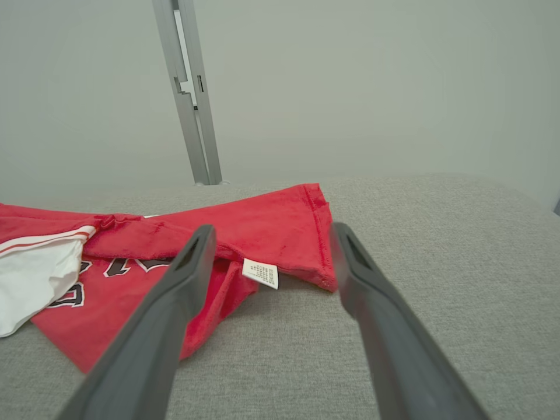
Please give distance of the spot at pixel x=479, y=127 from the spot at pixel x=129, y=268. (in millimeters) Just the number. -> 802
whether the spot at pixel x=479, y=127 is farther from the viewer than the spot at pixel x=417, y=192
Yes or no? -> yes
If I'm looking through this camera, how far away is the spot at pixel x=129, y=268? (in millimeters) Just the number. -> 246
how far away is the spot at pixel x=493, y=349 from the spot at pixel x=244, y=314
(in millimeters) Just the number. -> 179
Is the spot at pixel x=279, y=144 nearer to the camera than the spot at pixel x=244, y=314, or the other way round? -> spot at pixel x=244, y=314
distance camera the spot at pixel x=493, y=349
(in millimeters) Just the number. -> 203
need distance the spot at pixel x=417, y=192 to the spot at pixel x=279, y=144
(in millimeters) Just the number. -> 394
